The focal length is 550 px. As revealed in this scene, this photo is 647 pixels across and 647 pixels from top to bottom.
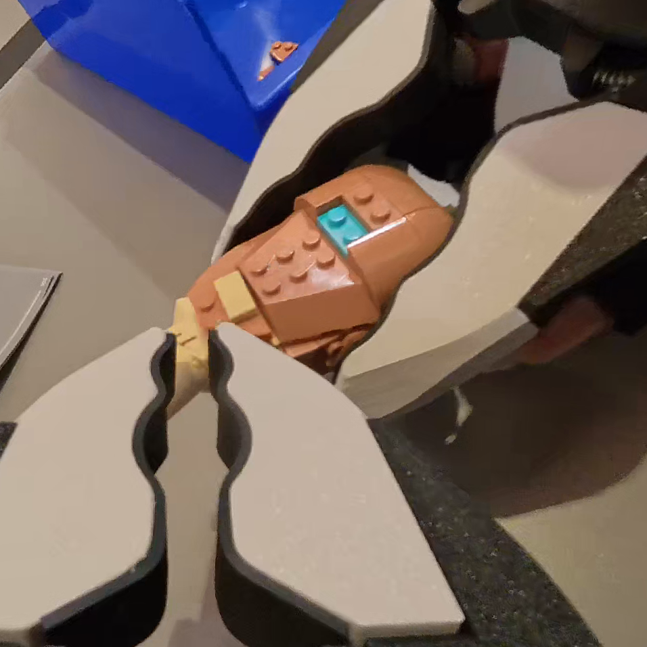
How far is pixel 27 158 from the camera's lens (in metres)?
0.35

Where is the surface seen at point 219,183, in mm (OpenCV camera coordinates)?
(-58, -76, 297)

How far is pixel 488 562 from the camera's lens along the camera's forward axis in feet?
0.25

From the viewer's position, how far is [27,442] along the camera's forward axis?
8.0 centimetres

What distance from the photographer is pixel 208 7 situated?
390 mm

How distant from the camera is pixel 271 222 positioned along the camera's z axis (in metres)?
0.17

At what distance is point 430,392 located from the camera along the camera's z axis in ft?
0.45

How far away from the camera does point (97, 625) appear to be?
0.196 ft

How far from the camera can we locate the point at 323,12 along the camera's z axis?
355 mm

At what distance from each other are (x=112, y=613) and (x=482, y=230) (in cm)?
10.7

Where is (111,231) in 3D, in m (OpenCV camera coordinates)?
(-0.119, -0.052, 0.293)

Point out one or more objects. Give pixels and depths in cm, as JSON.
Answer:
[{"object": "grey table", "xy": [39, 172], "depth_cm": 33.5}]
